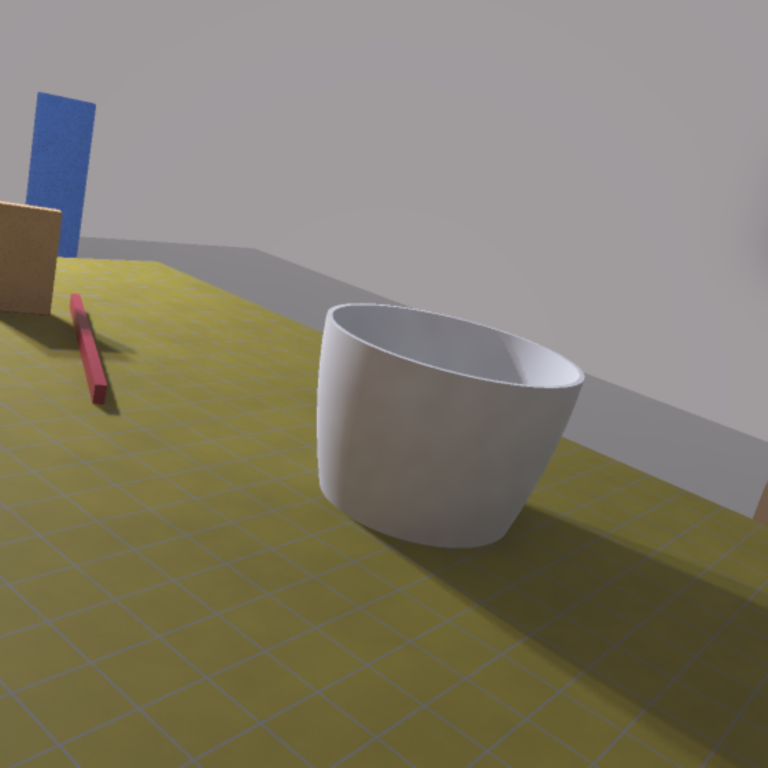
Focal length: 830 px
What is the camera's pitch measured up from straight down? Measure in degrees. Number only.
74

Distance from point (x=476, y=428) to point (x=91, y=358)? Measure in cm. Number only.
36.8

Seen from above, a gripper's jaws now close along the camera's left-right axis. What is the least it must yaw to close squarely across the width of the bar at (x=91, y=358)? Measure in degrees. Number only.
27

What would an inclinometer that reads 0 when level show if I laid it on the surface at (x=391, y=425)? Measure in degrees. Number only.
83

